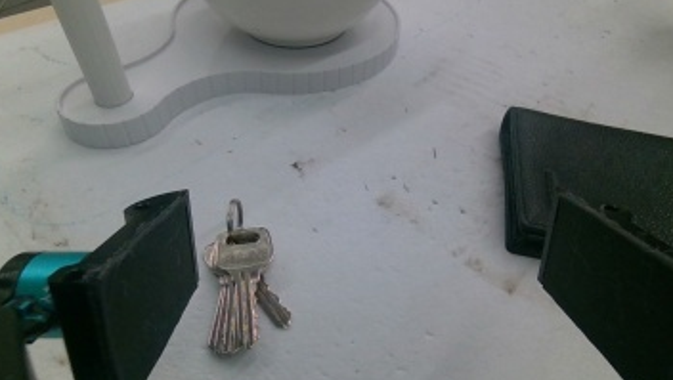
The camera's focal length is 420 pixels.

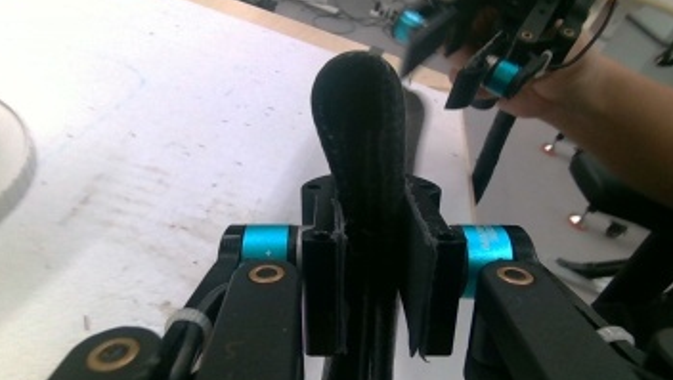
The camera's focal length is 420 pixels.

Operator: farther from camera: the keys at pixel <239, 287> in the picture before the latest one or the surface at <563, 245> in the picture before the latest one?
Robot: The keys at pixel <239, 287> in the picture before the latest one is further away.
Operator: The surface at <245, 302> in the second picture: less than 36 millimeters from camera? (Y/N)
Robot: N
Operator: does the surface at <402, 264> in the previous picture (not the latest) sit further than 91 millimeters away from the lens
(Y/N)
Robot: Y
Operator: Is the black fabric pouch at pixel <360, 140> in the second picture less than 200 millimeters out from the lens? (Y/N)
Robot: Y
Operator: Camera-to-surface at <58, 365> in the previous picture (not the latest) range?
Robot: 138 millimeters or so.
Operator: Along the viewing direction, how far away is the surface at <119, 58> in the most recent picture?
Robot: The camera is 384 millimeters from the surface at <119, 58> in the most recent picture.
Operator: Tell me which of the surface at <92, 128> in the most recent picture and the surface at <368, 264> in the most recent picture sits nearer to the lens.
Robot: The surface at <368, 264> in the most recent picture is in front.
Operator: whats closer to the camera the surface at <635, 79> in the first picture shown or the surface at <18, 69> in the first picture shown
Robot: The surface at <18, 69> in the first picture shown is closer.
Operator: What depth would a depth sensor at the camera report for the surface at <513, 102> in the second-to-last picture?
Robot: About 285 millimeters from the camera.
